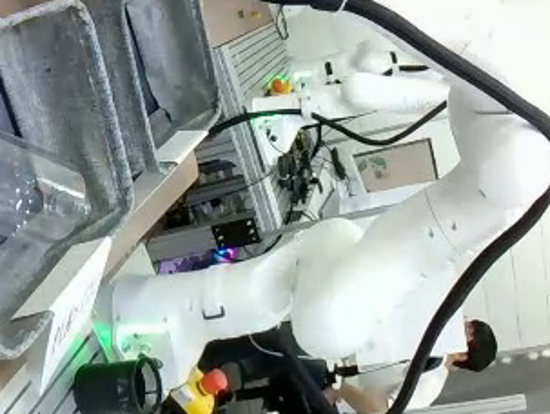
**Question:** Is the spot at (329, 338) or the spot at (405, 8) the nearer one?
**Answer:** The spot at (405, 8).

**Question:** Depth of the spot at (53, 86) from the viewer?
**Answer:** Roughly 61.5 centimeters.

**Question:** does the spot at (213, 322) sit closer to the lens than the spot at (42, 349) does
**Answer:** Nope.

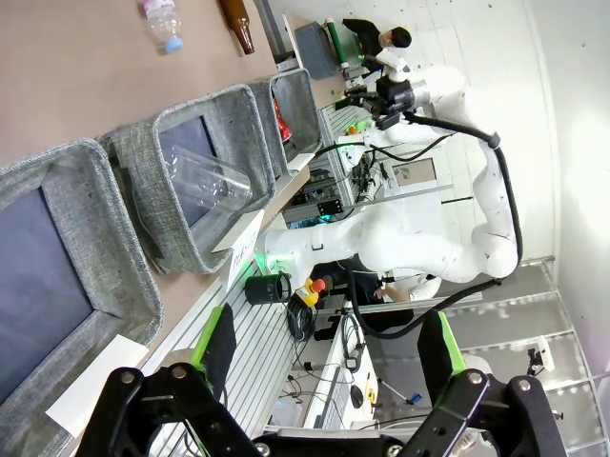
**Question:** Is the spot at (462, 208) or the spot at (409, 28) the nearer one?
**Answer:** The spot at (409, 28).

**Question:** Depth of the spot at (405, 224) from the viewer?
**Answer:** Roughly 89.6 centimeters.

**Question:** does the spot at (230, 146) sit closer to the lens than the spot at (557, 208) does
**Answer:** Yep.

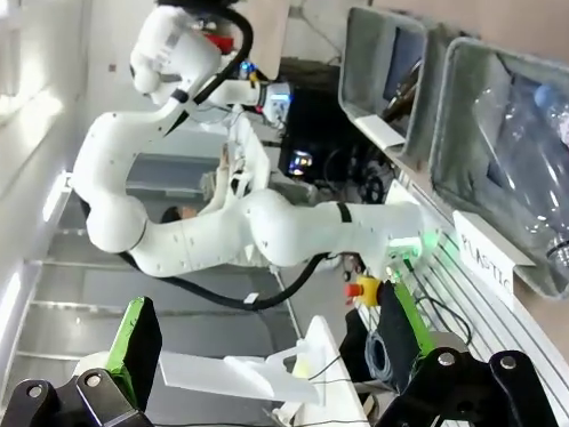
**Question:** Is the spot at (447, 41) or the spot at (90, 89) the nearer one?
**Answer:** The spot at (447, 41).

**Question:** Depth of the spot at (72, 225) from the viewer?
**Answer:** Roughly 391.1 centimeters.

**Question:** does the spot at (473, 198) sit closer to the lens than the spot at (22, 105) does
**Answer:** Yep.

